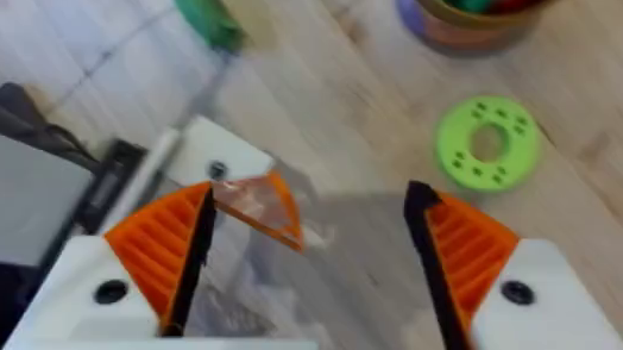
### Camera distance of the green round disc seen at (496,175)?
Roughly 391 mm from the viewpoint.

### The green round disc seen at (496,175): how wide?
I'd say 89 mm.

